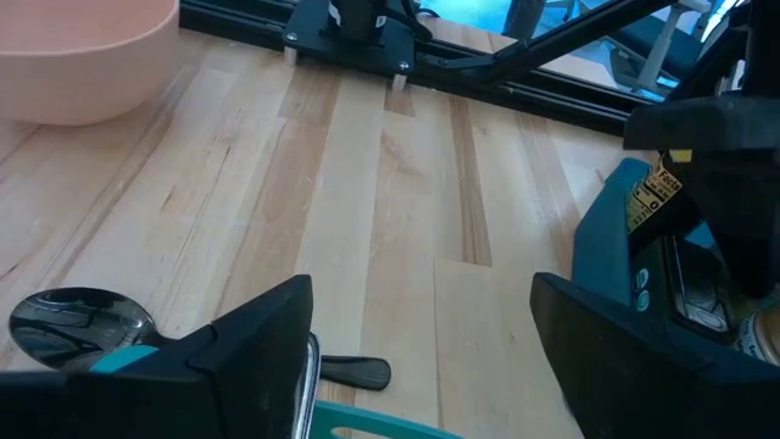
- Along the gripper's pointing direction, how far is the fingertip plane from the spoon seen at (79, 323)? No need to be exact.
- 5 centimetres
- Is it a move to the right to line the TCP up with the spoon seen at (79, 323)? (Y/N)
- N
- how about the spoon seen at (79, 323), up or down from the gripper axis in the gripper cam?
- Down
